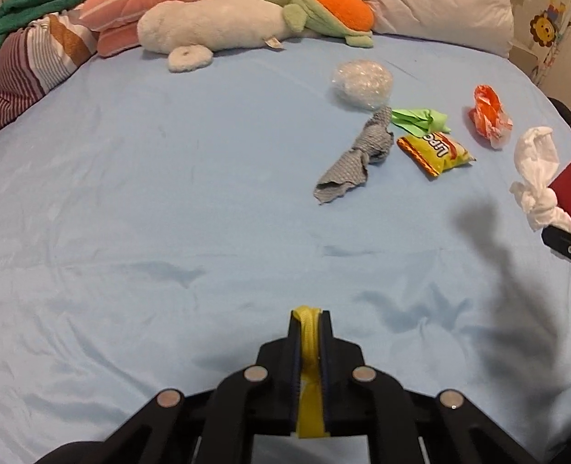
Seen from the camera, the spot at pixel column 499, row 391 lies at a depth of 17.0 cm.
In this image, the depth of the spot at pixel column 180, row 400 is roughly 6.1 cm.
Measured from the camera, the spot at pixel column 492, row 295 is 21.5 cm away.
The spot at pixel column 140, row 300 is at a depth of 21.9 cm.
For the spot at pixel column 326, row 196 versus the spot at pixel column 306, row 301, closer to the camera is the spot at pixel column 306, row 301.
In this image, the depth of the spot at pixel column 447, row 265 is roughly 23.1 cm.
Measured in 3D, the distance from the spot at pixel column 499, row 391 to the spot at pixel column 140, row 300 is 33.7 cm.
